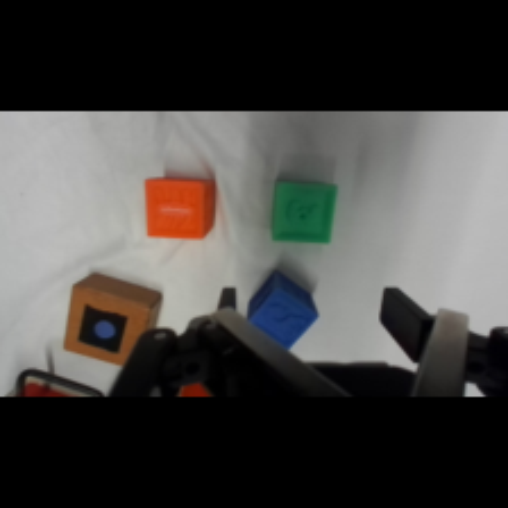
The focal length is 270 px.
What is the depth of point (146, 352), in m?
0.093
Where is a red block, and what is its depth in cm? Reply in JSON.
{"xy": [180, 207], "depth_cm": 25.7}
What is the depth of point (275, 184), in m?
0.271
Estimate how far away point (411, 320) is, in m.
0.120
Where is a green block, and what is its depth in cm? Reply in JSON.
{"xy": [302, 212], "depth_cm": 25.8}
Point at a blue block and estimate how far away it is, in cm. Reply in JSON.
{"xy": [282, 309], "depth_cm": 28.4}
